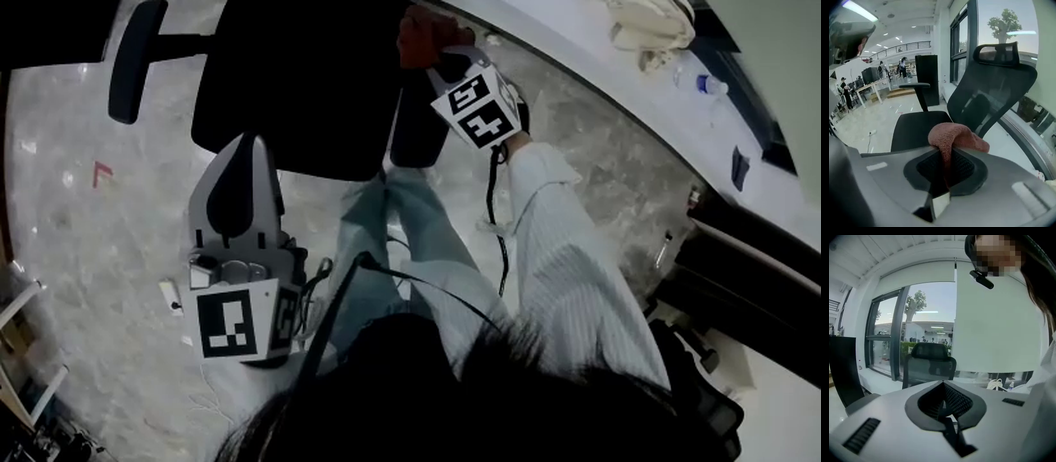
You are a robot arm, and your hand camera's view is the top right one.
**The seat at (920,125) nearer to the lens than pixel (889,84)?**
yes

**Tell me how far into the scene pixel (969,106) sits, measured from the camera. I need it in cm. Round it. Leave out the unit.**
41

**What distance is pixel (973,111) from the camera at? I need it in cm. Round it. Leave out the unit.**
38

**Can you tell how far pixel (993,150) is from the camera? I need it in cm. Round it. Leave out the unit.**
37

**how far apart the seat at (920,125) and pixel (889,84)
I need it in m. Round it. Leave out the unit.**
3.20

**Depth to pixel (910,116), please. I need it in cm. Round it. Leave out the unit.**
55

